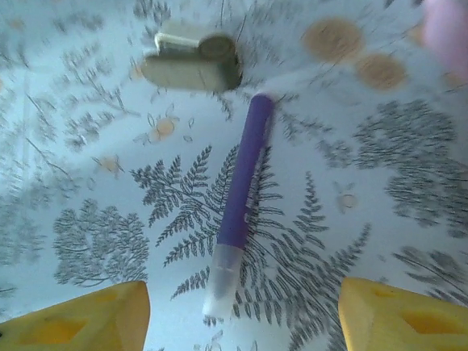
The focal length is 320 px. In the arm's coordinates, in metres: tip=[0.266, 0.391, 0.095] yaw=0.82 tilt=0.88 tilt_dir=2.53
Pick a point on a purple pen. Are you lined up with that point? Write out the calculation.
Purple pen: at (242, 177)
Where the gripper would land if lowered vertically: (267, 306)
Gap right in the image ≈ -0.009 m
Gap up in the image ≈ 0.067 m
Image right, in the arm's axes = (cos(yaw), sin(yaw)) = (cos(0.82), sin(0.82)) = (0.682, 0.731)
Image up, in the arm's axes = (-sin(yaw), cos(yaw)) = (-0.731, 0.682)
Move = gap right × image right + gap up × image up = -0.009 × (0.682, 0.731) + 0.067 × (-0.731, 0.682) = (-0.055, 0.039) m
New position = tip + move = (0.266, 0.391) + (-0.055, 0.039) = (0.211, 0.430) m
Length of the move = √((-0.055)² + 0.039²) = 0.067 m
Lined up (within 0.02 m)? 0.067 ≥ 0.02, so no
